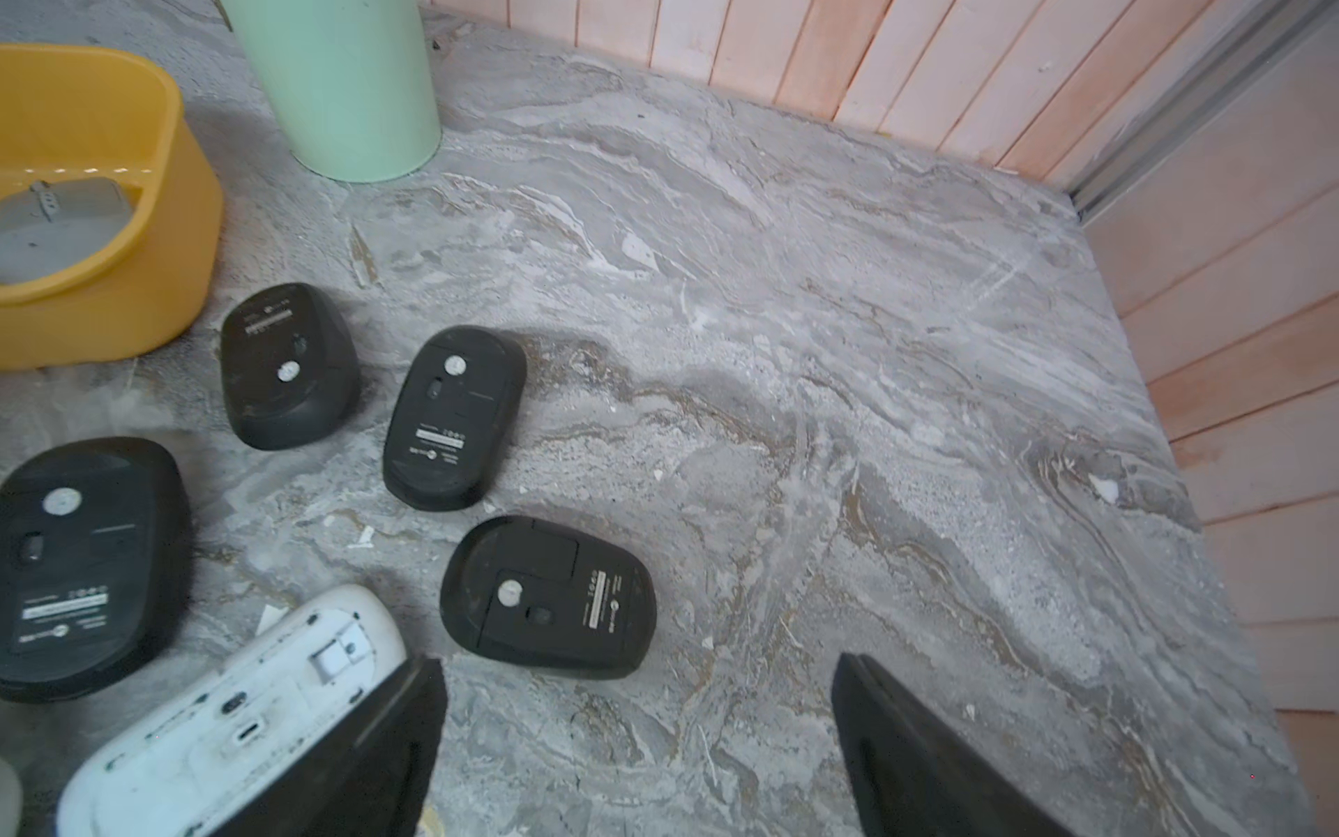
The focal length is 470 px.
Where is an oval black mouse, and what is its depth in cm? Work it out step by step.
Position in the image: (457, 402)
Edges: (421, 509), (484, 328)
Apparent span = √((484 - 421)² + (509 - 328)²) = 192 px
True span ≈ 9.4 cm
Distance = focal length · true span / apparent span = 470 · 9.4 / 192 = 23.0 cm
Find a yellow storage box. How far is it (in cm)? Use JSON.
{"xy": [91, 106], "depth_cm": 26.7}
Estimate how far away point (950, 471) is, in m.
0.313
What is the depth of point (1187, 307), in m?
0.419
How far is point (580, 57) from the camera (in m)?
0.450
